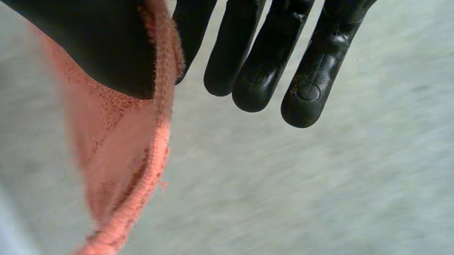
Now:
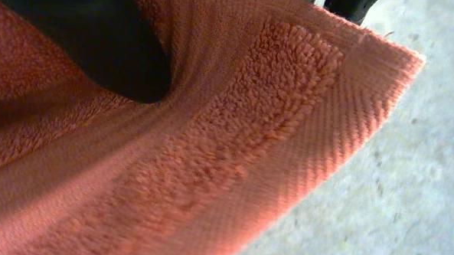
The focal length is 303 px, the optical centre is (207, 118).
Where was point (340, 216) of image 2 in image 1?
[382, 156]
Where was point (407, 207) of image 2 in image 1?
out of view
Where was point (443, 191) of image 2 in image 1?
out of view
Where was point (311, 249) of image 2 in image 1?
[352, 192]
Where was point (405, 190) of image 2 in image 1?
[451, 125]
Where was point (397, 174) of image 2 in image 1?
[442, 109]
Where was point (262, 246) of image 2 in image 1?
[300, 191]
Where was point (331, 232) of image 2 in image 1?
[374, 173]
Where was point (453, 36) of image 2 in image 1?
out of view
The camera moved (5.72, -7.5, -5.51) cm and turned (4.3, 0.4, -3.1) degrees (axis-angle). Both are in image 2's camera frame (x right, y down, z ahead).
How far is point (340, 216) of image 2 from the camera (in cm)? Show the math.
Same point in image 1: (382, 156)
Lens distortion: small
Corrected for the turn = (382, 156) rotated by (-4.3, -0.4, 3.1) degrees = (379, 189)
Shift in x = 379 − 340 = 39 px
Pixels from centre = 379 − 207 = 172 px
Depth = (focal length × move right − pixels from centre × move ahead) ÷ shift = (303 × 5.72 − 172 × (-5.51)) ÷ 39 = (1733.16 − (-947.72)) ÷ 39 = 2680.88 ÷ 39 = 68.7 cm
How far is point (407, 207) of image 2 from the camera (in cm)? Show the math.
Same point in image 1: out of view, so can't triangulate
Estimated depth ≈ 69.7 cm
